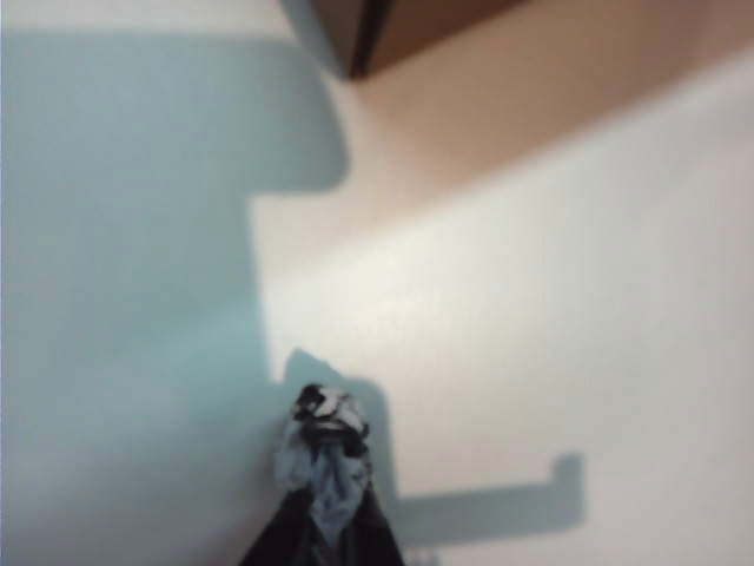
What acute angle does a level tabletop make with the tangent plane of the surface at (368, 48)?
86 deg
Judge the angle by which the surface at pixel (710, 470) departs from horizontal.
0 deg
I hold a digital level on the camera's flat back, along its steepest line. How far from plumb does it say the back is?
79 deg
